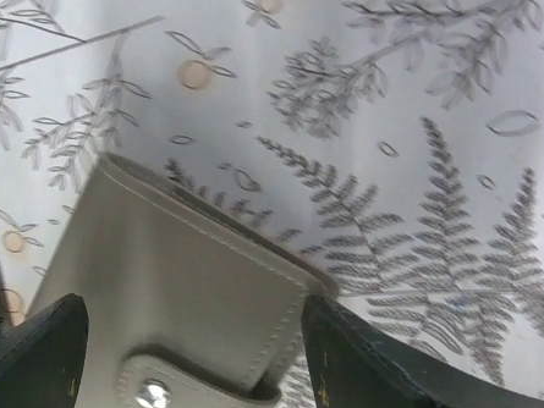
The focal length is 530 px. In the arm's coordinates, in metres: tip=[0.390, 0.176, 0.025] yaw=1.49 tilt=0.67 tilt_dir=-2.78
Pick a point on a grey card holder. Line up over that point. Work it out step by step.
Grey card holder: at (193, 288)
Spot straight below the gripper: (194, 305)
Offset right in the image ≈ 0.000 m
Offset up in the image ≈ 0.005 m
Image right, in the arm's axes = (cos(yaw), sin(yaw)) = (cos(1.49), sin(1.49)) = (0.081, 0.997)
Image up, in the arm's axes = (-sin(yaw), cos(yaw)) = (-0.997, 0.081)
Move = offset right * image right + offset up * image up = 0.000 * (0.081, 0.997) + 0.005 * (-0.997, 0.081) = (-0.005, 0.000) m
Target = tip + move = (0.390, 0.176) + (-0.005, 0.000) = (0.385, 0.176) m
Length of the move = sqrt((-0.005)^2 + 0.000^2) = 0.005 m
Already lined up (within 0.02 m)? 0.005 < 0.02, so yes
